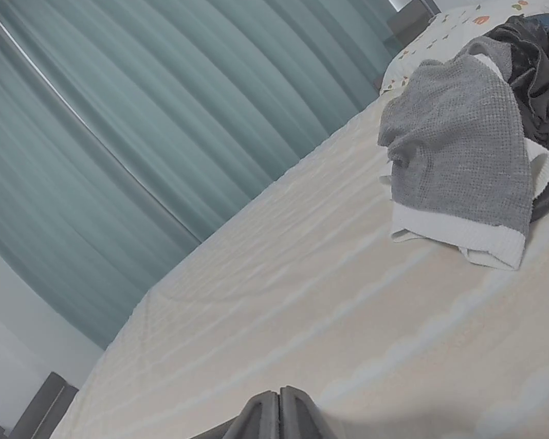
Input: Could you estimate how far pixel 468,378 is from the camera?
A) 20.3 cm B) 11.6 cm C) 35.6 cm
Output: B) 11.6 cm
Input: Could you estimate how far pixel 261,166 is from the camera?
A) 285.9 cm B) 145.8 cm
Output: B) 145.8 cm
Input: Could you estimate how far pixel 500,127 is from the camera?
A) 15.9 cm B) 8.8 cm
Output: A) 15.9 cm
Input: Could you estimate how far pixel 199,255 is from the camera?
A) 188.5 cm B) 105.9 cm
Output: B) 105.9 cm
Input: Could you estimate how far pixel 233,77 is from the camera?
A) 131.2 cm B) 29.8 cm C) 62.5 cm
Output: A) 131.2 cm
Input: Could you estimate how far pixel 213,367 is from the camera?
A) 45.5 cm B) 31.5 cm
Output: B) 31.5 cm
Input: Pixel 468,378 and pixel 350,130: distance?
A) 181.9 cm B) 84.2 cm
Output: B) 84.2 cm
Input: is pixel 350,130 closer than 53 cm to the camera
A) Yes B) No
Output: B) No
